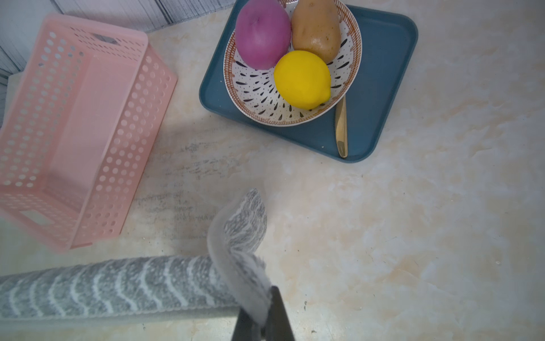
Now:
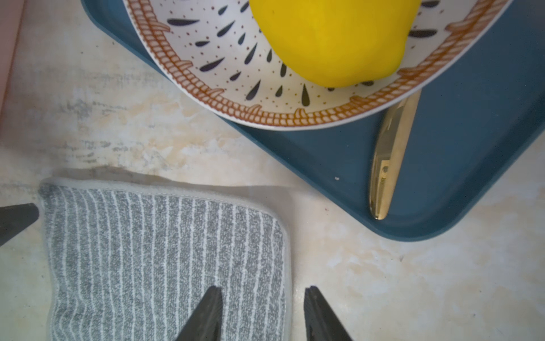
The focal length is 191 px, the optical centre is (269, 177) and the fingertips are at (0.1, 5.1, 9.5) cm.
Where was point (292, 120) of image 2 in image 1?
[298, 121]
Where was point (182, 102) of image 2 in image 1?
[245, 133]
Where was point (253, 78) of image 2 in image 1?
[279, 114]
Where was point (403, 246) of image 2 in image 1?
[361, 169]
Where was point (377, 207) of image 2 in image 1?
[342, 152]
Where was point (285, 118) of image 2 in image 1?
[295, 121]
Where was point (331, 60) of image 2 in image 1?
[307, 97]
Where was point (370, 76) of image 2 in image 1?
[322, 101]
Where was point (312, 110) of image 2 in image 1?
[305, 116]
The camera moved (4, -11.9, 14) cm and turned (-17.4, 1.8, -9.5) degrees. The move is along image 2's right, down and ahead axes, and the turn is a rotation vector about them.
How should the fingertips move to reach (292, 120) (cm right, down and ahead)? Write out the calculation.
Match in image 1: (298, 121)
Lens distortion: small, but non-square pixels can throw off triangulation
Depth by eye ~ 10.7 cm
Right of the camera ~ 1.3 cm
Down from the camera ~ -3.0 cm
Offset = (right, down, depth) - fingertips = (1.3, -3.0, 10.7) - (0.1, 5.1, 9.5) = (1.2, -8.1, 1.2) cm
Would the fingertips close on that exact spot? no
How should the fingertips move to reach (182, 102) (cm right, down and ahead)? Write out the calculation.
Match in image 1: (245, 133)
Lens distortion: small
With the camera's turn undone = (245, 133) rotated by (17.4, -1.8, 9.5) degrees = (249, 60)
Disparity in x = 249 - 182 = 67 px
Pixels from centre = 249 - 269 = -20 px
Depth = (focal length * move right - pixels from centre * move ahead) / disparity = (191 * 4 - (-20) * 14) / 67 = (764 - (-280)) / 67 = 1044 / 67 = 15.6 cm
Right of the camera ~ -7.1 cm
Down from the camera ~ -5.7 cm
Offset = (right, down, depth) - fingertips = (-7.1, -5.7, 15.6) - (0.1, 5.1, 9.5) = (-7.2, -10.8, 6.1) cm
Would the fingertips close on that exact spot? no
